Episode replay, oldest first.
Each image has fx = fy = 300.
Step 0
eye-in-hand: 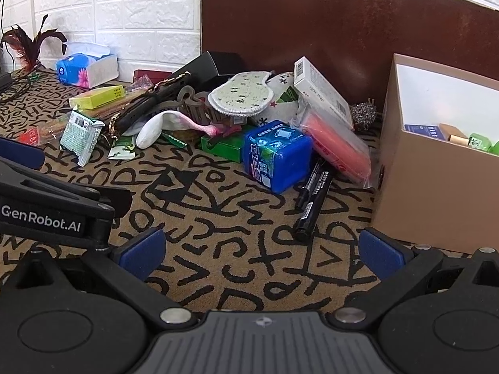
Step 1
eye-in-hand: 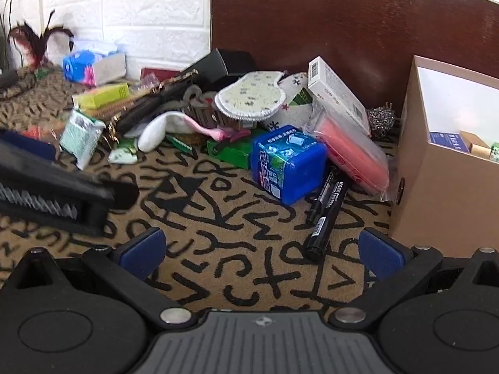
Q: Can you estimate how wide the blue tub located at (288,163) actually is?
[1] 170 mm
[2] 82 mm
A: 2
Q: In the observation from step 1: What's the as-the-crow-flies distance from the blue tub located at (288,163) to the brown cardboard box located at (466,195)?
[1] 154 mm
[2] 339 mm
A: 1
